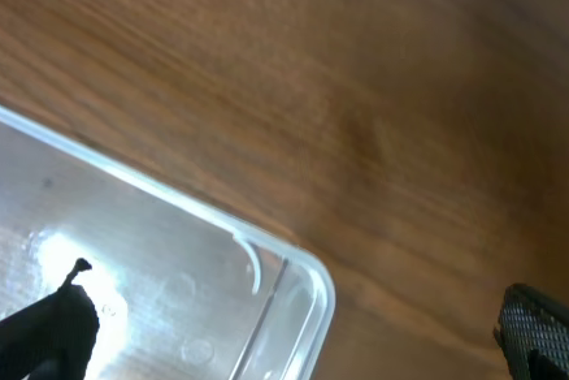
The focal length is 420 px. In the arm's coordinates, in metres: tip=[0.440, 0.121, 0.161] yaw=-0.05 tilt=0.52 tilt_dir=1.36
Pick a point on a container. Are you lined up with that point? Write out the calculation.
Container: pixel (7, 201)
Where the gripper would land: (270, 242)
Gap right in the image ≈ -0.158 m
Gap up in the image ≈ 0.024 m
Image right, in the arm's axes = (cos(yaw), sin(yaw)) = (cos(-0.05), sin(-0.05)) = (0.999, -0.050)
Image up, in the arm's axes = (-sin(yaw), cos(yaw)) = (0.050, 0.999)
Move = gap right × image right + gap up × image up = -0.158 × (0.999, -0.050) + 0.024 × (0.050, 0.999) = (-0.157, 0.032) m
Target = tip + move = (0.440, 0.121) + (-0.157, 0.032) = (0.283, 0.153) m
Distance to move = √((-0.157)² + 0.032²) = 0.160 m
Lined up (within 0.02 m)? 0.160 ≥ 0.02, so no
